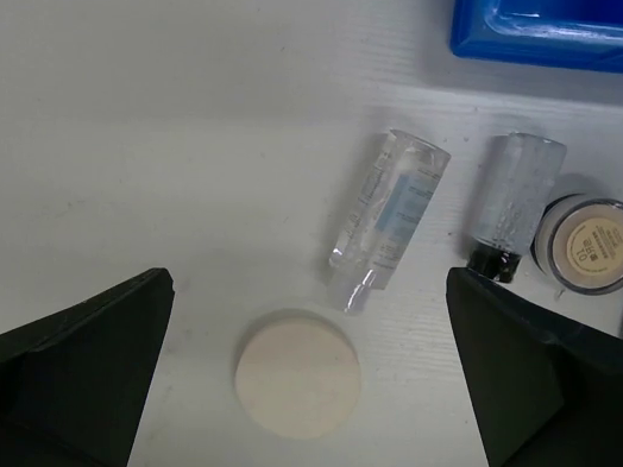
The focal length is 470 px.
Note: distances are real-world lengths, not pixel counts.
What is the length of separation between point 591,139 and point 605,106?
0.073ft

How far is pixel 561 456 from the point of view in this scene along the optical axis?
0.249 feet

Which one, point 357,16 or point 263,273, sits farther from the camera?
point 263,273

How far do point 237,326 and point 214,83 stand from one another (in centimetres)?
16.6

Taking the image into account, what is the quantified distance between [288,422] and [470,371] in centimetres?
24.3

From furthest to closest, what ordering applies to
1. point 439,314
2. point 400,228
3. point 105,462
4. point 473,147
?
point 439,314, point 473,147, point 400,228, point 105,462

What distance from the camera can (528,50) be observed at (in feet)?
0.842

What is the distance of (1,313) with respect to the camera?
341 millimetres

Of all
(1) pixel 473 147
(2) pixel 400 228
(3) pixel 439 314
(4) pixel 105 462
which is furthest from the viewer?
(3) pixel 439 314

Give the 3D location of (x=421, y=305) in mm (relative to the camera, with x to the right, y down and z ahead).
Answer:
(76, 50, 321)

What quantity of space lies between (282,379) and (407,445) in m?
0.105

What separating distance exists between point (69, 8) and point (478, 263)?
0.307 meters

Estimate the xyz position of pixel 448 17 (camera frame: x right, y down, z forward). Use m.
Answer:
(0.086, -0.135, 0.284)

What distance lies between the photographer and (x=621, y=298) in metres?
0.312

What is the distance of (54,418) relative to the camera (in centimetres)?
8.7

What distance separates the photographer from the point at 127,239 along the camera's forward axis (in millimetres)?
324

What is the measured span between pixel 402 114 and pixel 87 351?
0.809 feet

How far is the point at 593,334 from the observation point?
0.087 m

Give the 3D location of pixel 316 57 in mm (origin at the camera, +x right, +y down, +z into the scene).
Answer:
(3, -112, 294)

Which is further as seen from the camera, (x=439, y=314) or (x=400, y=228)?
(x=439, y=314)

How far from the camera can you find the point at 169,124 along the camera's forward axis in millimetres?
308

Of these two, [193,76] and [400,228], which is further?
[193,76]

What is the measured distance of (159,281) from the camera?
141 mm
